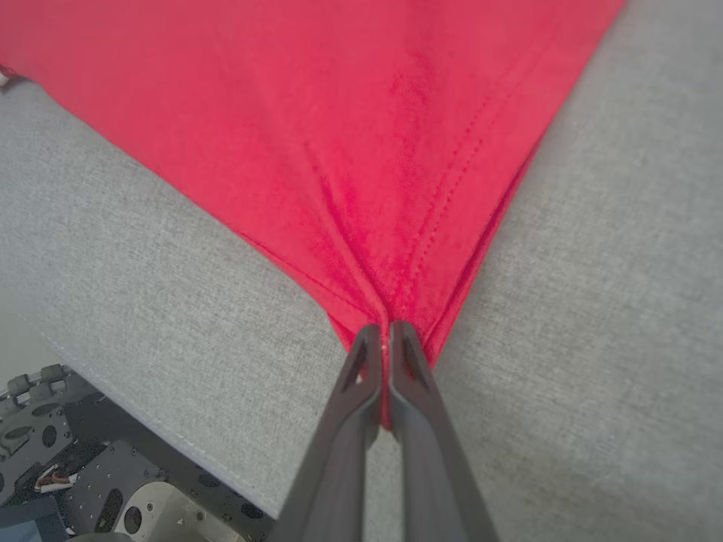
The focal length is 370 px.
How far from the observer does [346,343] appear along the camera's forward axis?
10.6 centimetres

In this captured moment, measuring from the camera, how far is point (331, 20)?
12.3cm

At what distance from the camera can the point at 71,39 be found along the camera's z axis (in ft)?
0.574

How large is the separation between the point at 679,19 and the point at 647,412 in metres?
0.100

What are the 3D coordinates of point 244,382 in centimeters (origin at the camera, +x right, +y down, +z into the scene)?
(-3.8, 3.6, 11.9)

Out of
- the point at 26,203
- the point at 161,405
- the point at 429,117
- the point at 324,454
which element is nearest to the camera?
the point at 324,454

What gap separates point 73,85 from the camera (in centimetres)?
17.2

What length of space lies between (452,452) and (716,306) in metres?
0.067

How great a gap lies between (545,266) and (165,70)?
0.510ft

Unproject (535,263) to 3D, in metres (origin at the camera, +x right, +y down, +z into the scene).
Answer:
(0.043, -0.002, 0.092)

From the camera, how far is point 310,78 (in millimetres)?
124

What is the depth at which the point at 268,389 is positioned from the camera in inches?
4.54

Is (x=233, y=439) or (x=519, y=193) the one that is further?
(x=233, y=439)

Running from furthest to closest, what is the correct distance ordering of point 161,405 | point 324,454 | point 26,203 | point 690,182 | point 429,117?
point 26,203
point 161,405
point 429,117
point 690,182
point 324,454

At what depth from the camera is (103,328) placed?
15.1cm

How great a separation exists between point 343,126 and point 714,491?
0.128m

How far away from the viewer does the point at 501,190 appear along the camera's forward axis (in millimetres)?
96

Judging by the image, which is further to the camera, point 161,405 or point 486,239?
point 161,405

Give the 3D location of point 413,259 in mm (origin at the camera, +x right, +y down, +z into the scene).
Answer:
(14, -3, 101)

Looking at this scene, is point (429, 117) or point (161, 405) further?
point (161, 405)

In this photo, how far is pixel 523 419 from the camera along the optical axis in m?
0.084

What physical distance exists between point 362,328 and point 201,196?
0.082 m
